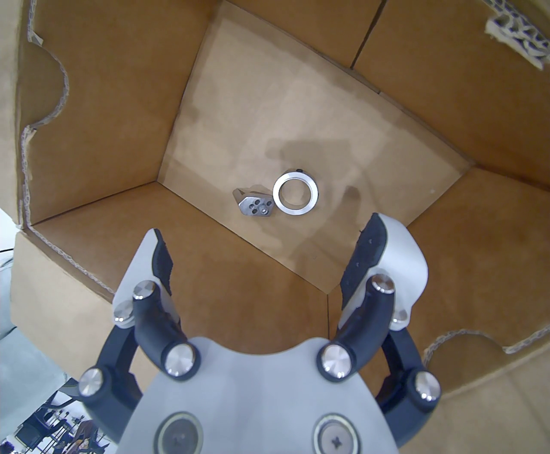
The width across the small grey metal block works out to 1 inch.
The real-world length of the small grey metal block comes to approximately 2 inches.
